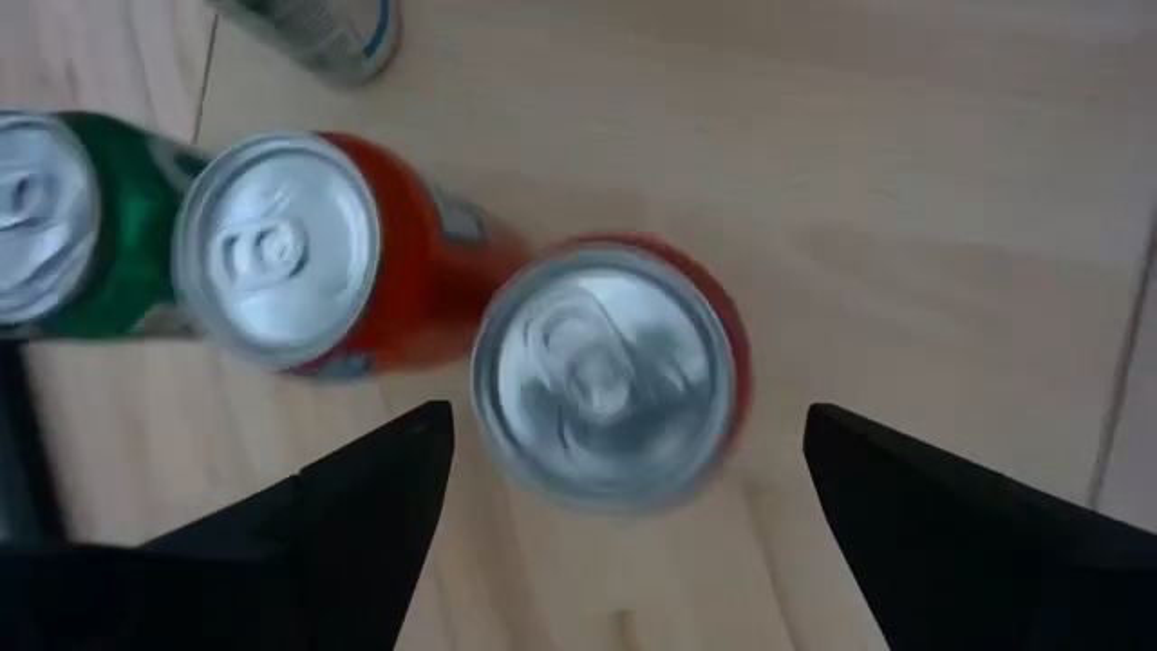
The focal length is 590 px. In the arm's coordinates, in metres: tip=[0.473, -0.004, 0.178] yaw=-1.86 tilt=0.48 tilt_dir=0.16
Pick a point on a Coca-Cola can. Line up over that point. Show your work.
Coca-Cola can: pixel (606, 377)
Where the gripper would land: (641, 430)
Gap right in the picture ≈ -0.007 m
Gap up in the picture ≈ 0.010 m
Picture right, in the arm's axes = (cos(yaw), sin(yaw)) = (cos(-1.86), sin(-1.86)) = (-0.285, -0.958)
Picture up, in the arm's axes = (-sin(yaw), cos(yaw)) = (0.958, -0.285)
Move = gap right × picture right + gap up × picture up = -0.007 × (-0.285, -0.958) + 0.010 × (0.958, -0.285) = (0.012, 0.004) m
Goal = tip + move = (0.473, -0.004) + (0.012, 0.004) = (0.485, 0.000) m
Length of the move = √(0.012² + 0.004²) = 0.013 m
Lined up before moving (within 0.02 m)? 0.013 < 0.02, so yes
